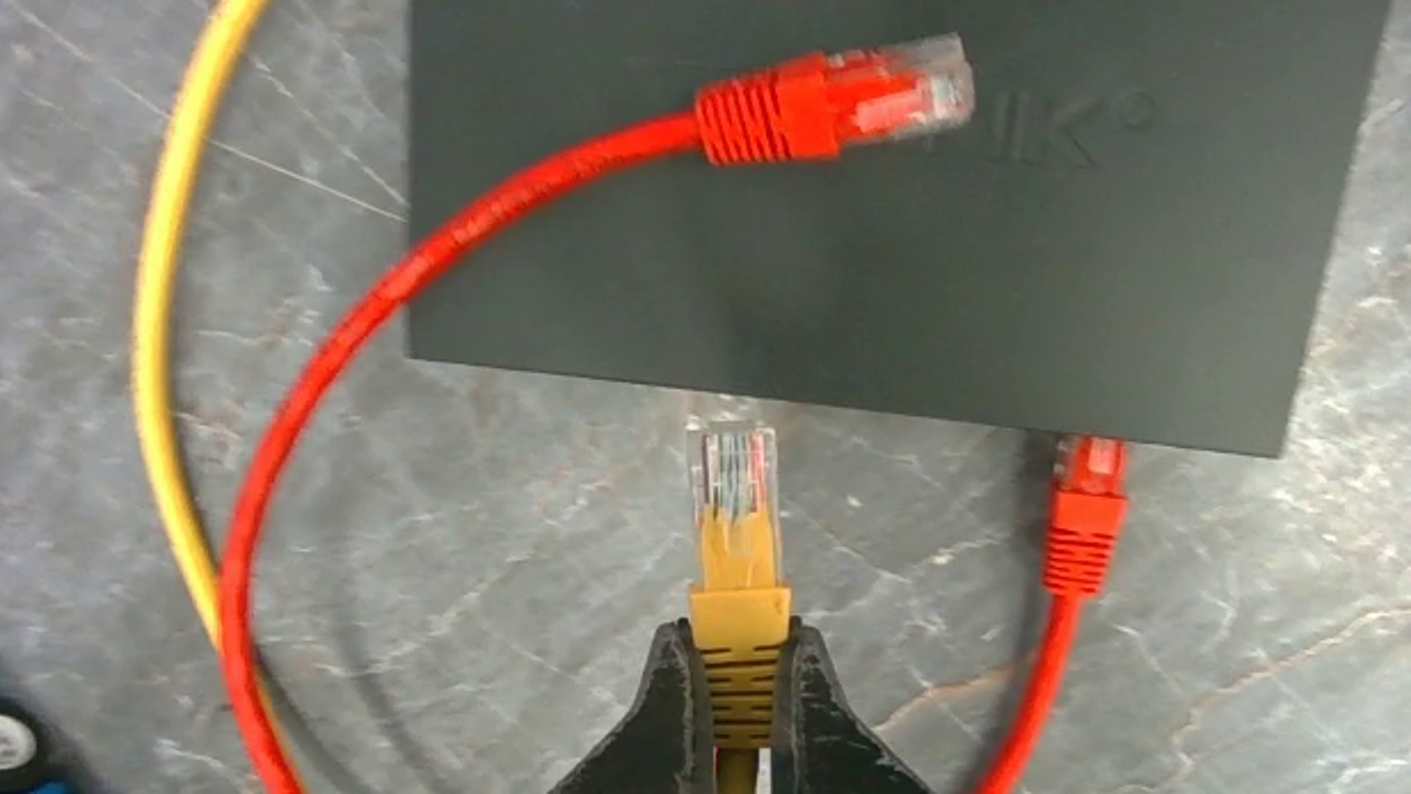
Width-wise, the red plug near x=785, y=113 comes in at 1.4 cm.
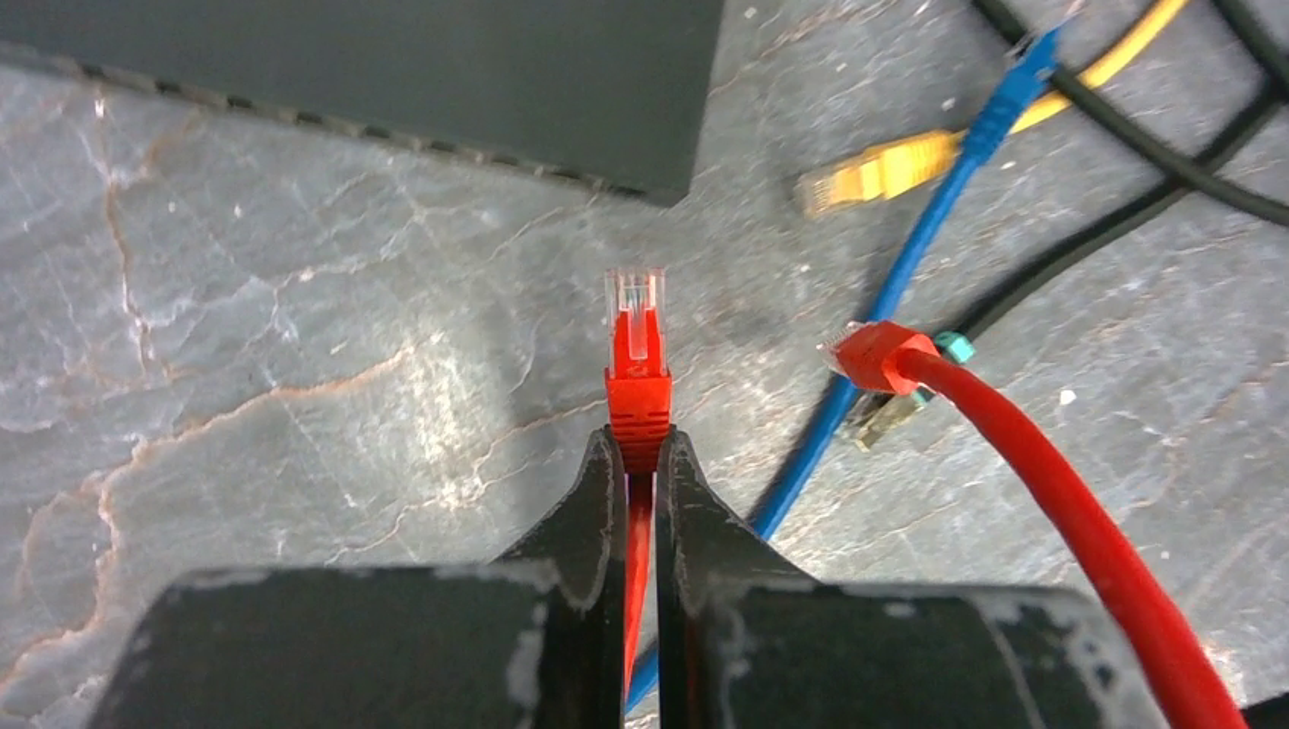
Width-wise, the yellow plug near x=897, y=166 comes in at 1.4 cm.
